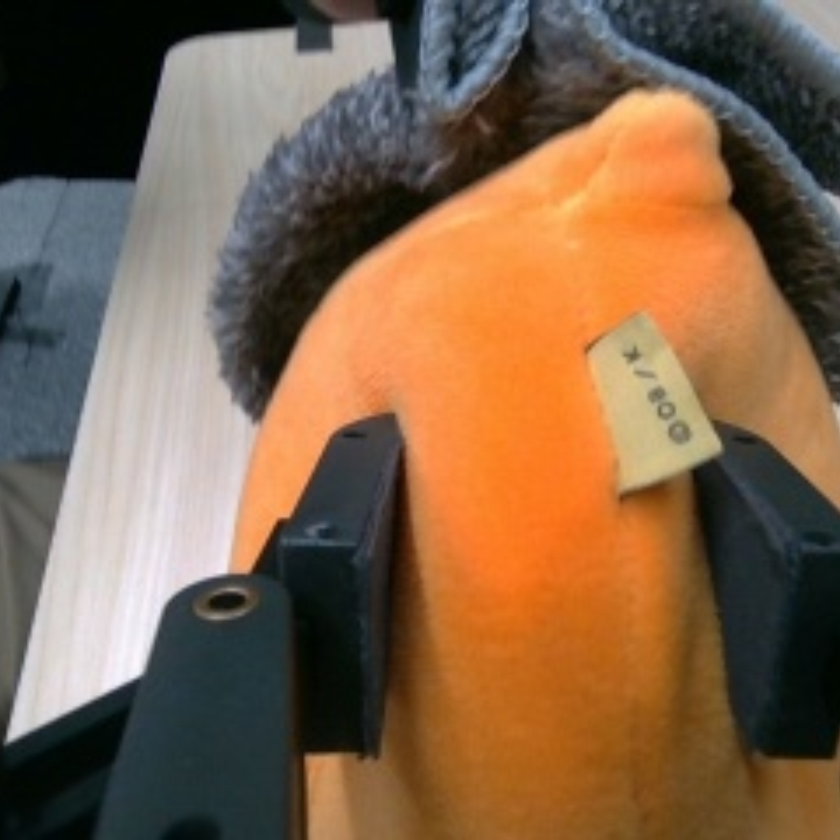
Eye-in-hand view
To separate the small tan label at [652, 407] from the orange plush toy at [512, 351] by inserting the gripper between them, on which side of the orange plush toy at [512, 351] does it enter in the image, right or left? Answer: right
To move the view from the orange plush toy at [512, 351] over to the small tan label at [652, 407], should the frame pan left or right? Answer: right
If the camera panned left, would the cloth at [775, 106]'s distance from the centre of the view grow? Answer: yes
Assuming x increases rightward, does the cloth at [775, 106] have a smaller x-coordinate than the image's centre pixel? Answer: no
